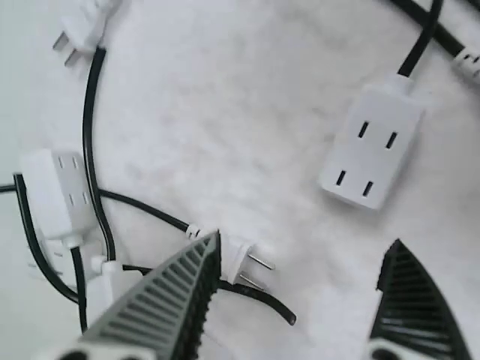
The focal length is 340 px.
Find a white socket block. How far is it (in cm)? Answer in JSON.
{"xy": [372, 147], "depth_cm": 14.9}
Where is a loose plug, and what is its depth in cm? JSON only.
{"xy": [234, 259], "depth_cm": 18.4}
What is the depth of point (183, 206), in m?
0.201
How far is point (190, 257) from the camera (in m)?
0.110
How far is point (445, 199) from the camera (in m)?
0.152
